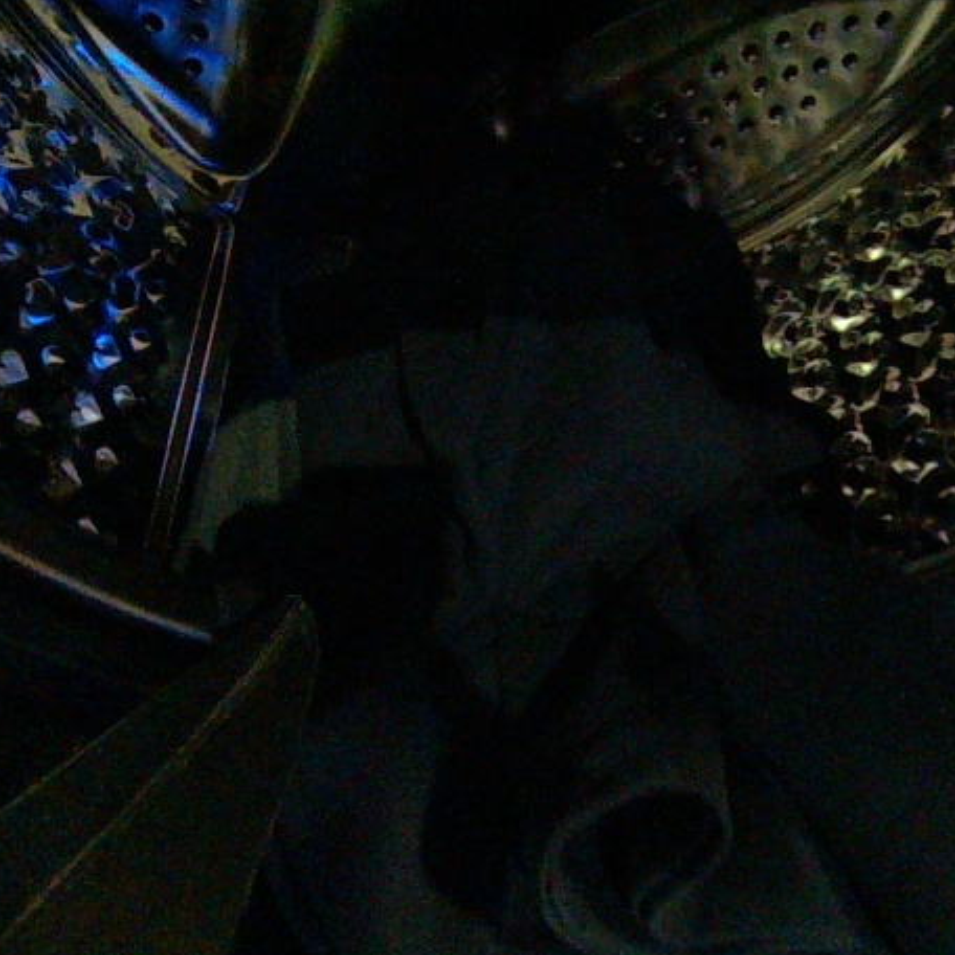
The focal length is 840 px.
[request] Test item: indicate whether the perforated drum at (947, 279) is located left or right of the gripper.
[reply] right
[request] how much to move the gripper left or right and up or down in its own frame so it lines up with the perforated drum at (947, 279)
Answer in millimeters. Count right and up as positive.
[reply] [184, -58]
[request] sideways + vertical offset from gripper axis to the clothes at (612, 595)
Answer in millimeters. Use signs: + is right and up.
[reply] [3, -87]
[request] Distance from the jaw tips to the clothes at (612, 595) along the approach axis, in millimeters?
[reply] 119
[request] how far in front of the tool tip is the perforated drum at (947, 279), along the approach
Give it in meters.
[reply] 0.341
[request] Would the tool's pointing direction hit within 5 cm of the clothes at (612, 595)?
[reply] no
